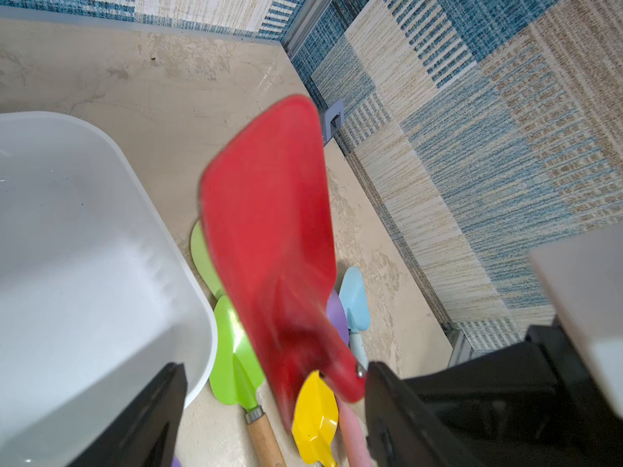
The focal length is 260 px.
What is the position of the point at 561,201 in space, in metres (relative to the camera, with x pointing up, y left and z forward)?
(0.048, -0.385, 0.464)

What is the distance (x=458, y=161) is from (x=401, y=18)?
0.869 ft

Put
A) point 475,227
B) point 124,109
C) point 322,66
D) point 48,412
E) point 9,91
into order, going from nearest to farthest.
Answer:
point 48,412 < point 9,91 < point 124,109 < point 475,227 < point 322,66

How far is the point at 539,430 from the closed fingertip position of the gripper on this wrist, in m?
0.12

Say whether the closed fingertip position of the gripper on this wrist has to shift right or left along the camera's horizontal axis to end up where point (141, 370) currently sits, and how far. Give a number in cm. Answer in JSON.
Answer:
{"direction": "left", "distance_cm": 13.9}

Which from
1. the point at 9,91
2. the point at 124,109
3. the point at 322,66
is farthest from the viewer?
the point at 322,66

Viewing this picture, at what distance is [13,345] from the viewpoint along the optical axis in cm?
16.9

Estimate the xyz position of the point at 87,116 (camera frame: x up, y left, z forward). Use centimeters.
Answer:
(12.2, 25.0, 25.8)

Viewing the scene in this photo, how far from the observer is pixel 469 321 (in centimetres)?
61.7

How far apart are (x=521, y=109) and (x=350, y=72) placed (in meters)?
0.31

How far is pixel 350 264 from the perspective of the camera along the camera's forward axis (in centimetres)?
46.0

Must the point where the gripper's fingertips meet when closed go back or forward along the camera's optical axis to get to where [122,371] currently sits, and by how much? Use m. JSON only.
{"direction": "forward", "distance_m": 0.112}

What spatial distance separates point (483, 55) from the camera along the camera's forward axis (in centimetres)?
45.0

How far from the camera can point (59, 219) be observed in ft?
0.69

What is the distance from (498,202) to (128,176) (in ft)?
1.87

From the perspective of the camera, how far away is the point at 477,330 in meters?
0.61

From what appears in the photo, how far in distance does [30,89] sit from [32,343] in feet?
0.79

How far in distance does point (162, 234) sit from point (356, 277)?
301mm

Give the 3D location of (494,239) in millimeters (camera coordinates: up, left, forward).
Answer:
(-9, -333, 534)

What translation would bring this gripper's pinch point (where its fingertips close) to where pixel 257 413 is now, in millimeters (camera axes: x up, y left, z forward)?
(-128, 45, 176)

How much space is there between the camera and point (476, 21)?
1.442 feet

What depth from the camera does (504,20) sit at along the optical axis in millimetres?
424

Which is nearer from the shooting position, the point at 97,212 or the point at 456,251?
the point at 97,212

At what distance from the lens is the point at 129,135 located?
28.2cm

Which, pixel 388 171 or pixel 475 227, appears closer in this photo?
pixel 475 227

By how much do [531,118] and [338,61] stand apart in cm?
36.1
